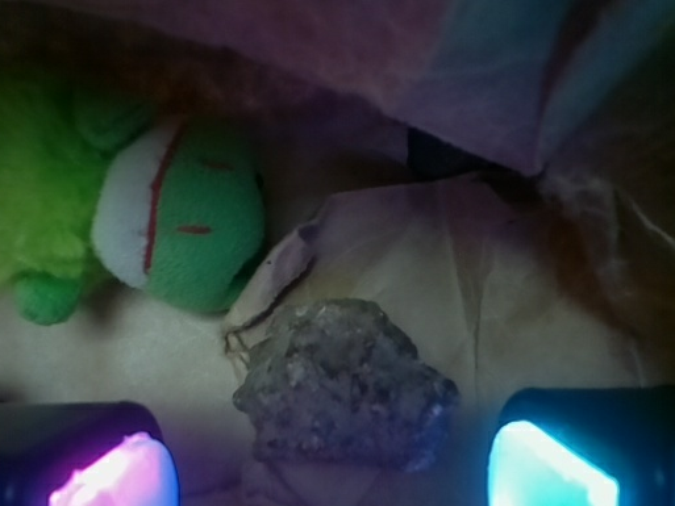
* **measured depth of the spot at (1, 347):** 9 cm.
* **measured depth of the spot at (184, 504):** 9 cm.
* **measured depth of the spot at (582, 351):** 10 cm.
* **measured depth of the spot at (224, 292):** 9 cm.
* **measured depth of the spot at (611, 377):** 10 cm.
